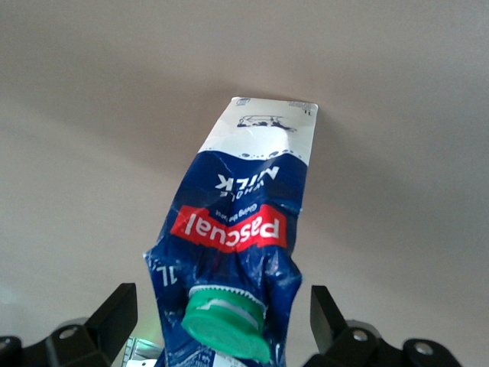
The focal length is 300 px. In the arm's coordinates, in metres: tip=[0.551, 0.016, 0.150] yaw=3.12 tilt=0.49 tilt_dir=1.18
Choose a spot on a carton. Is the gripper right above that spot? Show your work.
Carton: at (238, 245)
Going straight down, the gripper lands at: (262, 162)
Gap right in the image ≈ 0.011 m (measured in the arm's xy plane; from this camera angle, the point appears left of the landing spot)
Gap up in the image ≈ 0.052 m (measured in the arm's xy plane; from this camera angle, the point appears below the landing spot)
Image right, in the arm's axes = (cos(yaw), sin(yaw)) = (cos(3.12), sin(3.12)) = (-1.000, 0.022)
Image up, in the arm's axes = (-sin(yaw), cos(yaw)) = (-0.022, -1.000)
Move = gap right × image right + gap up × image up = 0.011 × (-1.000, 0.022) + 0.052 × (-0.022, -1.000) = (-0.012, -0.052) m
New position = tip + move = (0.551, 0.016) + (-0.012, -0.052) = (0.539, -0.036) m
Distance to move = √((-0.012)² + (-0.052)²) = 0.053 m
Lined up (within 0.02 m)? 0.053 ≥ 0.02, so no
